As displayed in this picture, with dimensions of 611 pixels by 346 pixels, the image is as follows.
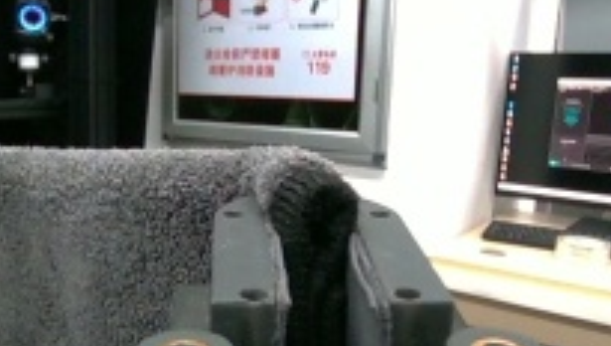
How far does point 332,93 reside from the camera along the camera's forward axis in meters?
1.412

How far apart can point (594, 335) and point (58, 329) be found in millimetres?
1186

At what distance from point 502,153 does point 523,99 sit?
140 mm

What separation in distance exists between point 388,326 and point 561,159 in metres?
1.648

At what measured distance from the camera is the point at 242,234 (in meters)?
0.095

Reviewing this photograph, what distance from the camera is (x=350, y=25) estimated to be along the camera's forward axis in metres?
1.376

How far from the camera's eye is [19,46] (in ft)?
4.450

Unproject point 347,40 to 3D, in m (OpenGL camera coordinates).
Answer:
(0.083, 0.274, -1.382)

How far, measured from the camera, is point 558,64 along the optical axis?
1.606m

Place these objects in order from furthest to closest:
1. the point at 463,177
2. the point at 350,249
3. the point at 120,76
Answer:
1. the point at 463,177
2. the point at 120,76
3. the point at 350,249

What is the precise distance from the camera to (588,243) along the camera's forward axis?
131.8cm

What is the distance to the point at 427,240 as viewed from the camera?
55.59 inches

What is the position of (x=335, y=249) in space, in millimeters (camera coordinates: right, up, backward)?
(5, -13, -106)

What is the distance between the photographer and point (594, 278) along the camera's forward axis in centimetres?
123.5

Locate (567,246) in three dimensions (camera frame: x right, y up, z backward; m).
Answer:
(0.522, -0.149, -1.345)

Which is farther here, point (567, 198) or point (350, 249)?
point (567, 198)

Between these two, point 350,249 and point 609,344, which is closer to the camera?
point 350,249

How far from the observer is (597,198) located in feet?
5.169

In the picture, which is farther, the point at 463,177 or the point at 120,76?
the point at 463,177

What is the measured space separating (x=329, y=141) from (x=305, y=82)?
144mm

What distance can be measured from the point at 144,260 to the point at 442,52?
4.445ft

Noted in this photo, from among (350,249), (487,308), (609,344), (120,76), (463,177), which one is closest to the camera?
(350,249)

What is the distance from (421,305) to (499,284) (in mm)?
1242
